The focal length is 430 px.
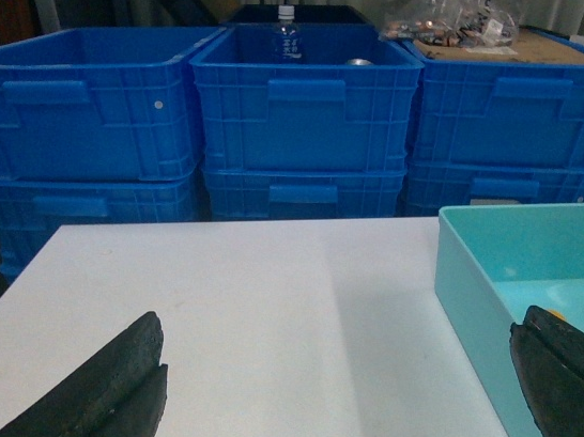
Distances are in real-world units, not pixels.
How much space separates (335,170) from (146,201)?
280 mm

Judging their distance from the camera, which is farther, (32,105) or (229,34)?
(229,34)

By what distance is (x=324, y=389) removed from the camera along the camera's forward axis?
37.9 cm

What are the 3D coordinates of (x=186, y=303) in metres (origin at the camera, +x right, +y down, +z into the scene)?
(-0.116, 0.095, 0.482)

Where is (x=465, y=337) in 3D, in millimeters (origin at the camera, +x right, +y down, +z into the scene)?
(165, 113, 404)

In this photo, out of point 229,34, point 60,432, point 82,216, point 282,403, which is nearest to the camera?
point 60,432

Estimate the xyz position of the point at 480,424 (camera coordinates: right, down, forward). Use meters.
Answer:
(0.154, 0.169, 0.346)

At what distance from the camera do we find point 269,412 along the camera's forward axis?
36.0 centimetres

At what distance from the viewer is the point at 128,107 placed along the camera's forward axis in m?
0.56

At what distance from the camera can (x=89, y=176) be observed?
0.62 metres

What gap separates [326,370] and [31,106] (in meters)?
0.49

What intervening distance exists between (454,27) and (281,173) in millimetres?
437

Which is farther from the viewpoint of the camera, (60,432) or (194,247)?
(194,247)

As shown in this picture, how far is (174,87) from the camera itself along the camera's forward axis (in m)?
0.57

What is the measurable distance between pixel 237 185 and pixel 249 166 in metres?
0.04

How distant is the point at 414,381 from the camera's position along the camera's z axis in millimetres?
384

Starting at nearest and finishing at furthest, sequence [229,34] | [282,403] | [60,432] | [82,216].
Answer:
[60,432] → [282,403] → [82,216] → [229,34]

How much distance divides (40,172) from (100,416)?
2.080 ft

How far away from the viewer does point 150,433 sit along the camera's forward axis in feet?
0.31

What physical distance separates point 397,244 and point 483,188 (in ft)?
0.69

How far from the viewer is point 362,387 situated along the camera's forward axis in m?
0.38

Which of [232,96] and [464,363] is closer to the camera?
[464,363]

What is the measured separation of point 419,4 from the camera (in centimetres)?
77.5
